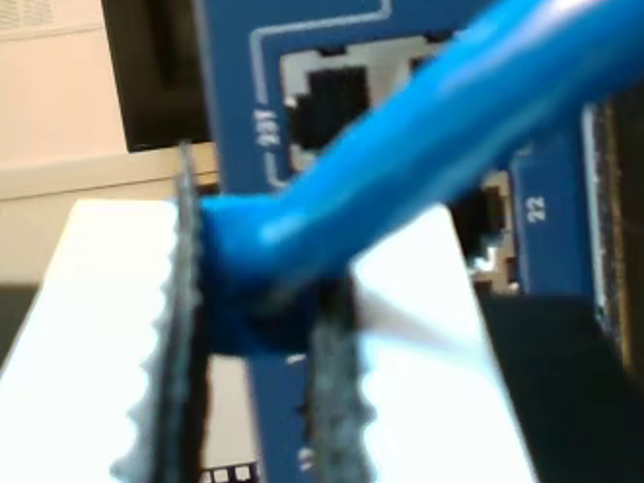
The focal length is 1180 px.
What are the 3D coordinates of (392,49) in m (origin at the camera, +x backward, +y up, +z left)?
(-0.145, 0.023, -0.009)

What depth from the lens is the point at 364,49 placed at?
0.475 feet

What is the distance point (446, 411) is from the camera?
0.08m

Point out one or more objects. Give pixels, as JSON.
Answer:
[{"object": "cable", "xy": [495, 73]}]

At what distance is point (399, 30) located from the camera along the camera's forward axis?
0.14 m

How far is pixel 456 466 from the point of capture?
7.6 cm

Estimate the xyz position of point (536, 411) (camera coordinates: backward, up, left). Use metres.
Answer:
(-0.082, -0.012, -0.015)

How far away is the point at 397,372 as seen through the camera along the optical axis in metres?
0.09

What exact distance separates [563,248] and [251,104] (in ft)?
0.14

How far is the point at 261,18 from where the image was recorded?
5.67 inches

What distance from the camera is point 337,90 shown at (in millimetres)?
146

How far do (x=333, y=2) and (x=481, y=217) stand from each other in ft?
0.10

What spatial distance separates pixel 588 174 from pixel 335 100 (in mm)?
32

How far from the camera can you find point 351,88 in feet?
0.48
